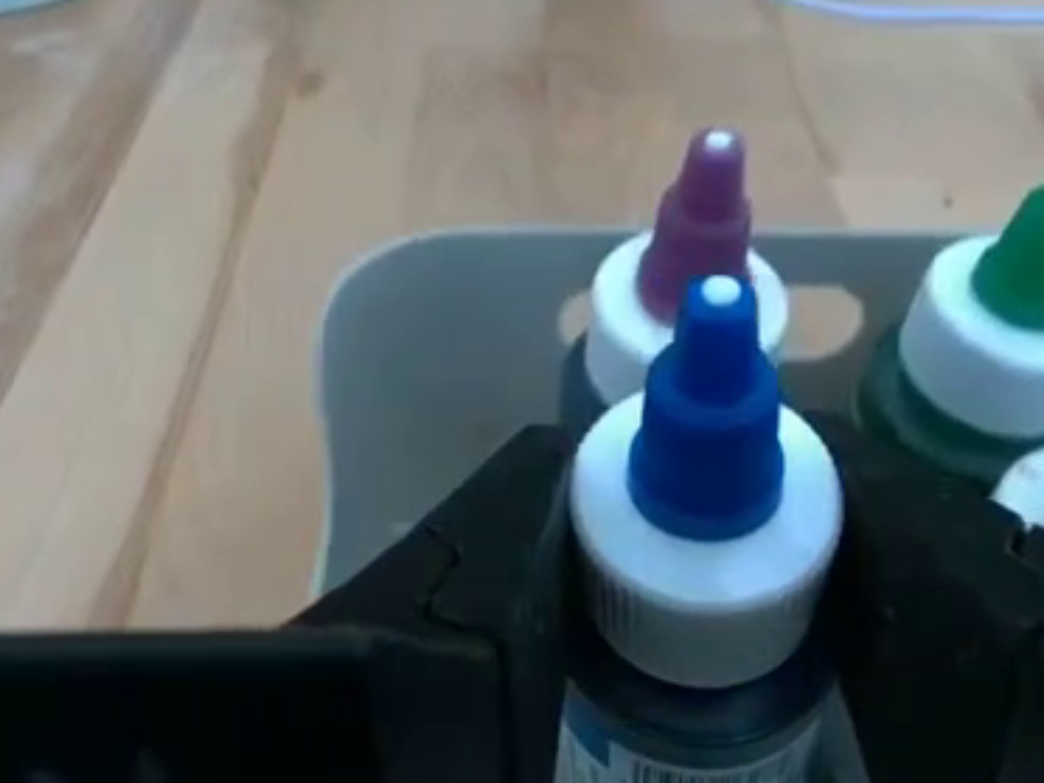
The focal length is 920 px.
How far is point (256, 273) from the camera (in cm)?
26.4
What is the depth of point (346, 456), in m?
0.15
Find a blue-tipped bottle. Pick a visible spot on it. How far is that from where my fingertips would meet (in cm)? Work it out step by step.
Where the fingertips would meet: at (690, 446), depth ≈ 10.9 cm
Blue-tipped bottle: at (700, 484), depth ≈ 8.0 cm
Ahead = object depth − fingertip depth = 8.0 − 10.9 = -2.9 cm
Right of the fingertips ≈ -0.2 cm
Down from the fingertips ≈ -0.2 cm
Straight-line distance = √(ahead² + right² + down²) = √((-2.9)² + (-0.2)² + (-0.2)²) = 2.9 cm
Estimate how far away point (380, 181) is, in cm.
29.6
